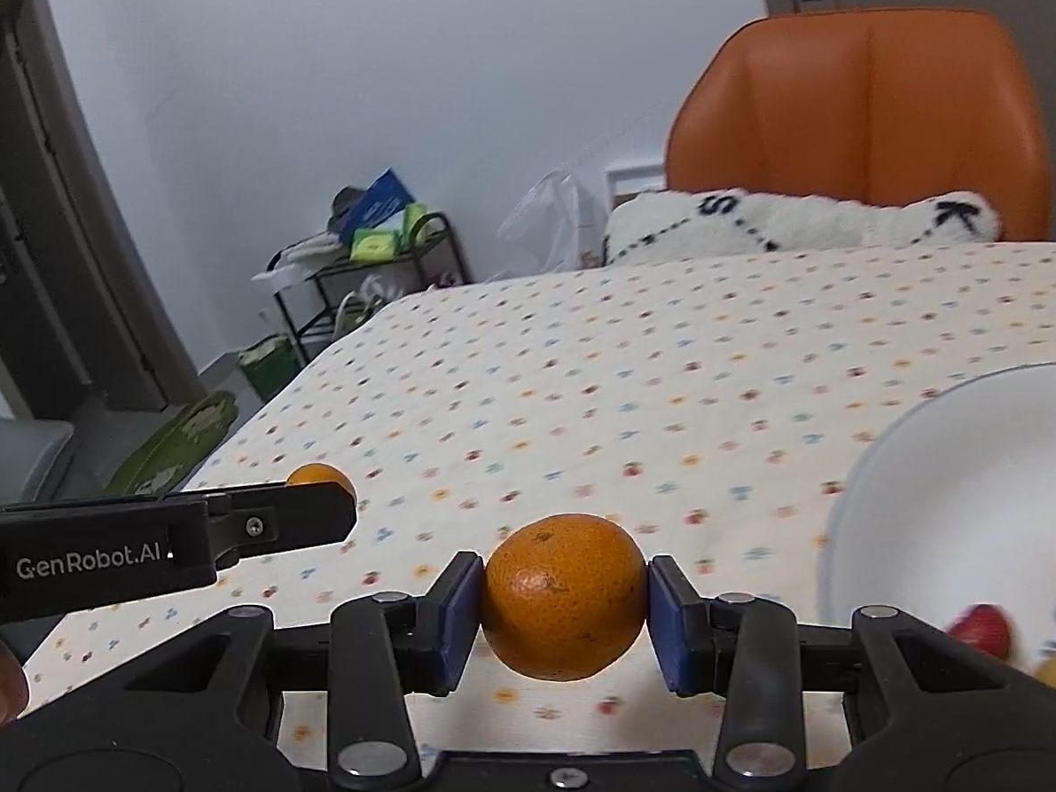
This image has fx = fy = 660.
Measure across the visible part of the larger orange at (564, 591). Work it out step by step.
True size ≈ 3.5 cm
Edges: (564, 514), (564, 680)
Apparent size = 680 − 514 = 166 px
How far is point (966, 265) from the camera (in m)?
0.37
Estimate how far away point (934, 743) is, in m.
0.05
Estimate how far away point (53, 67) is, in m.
1.67
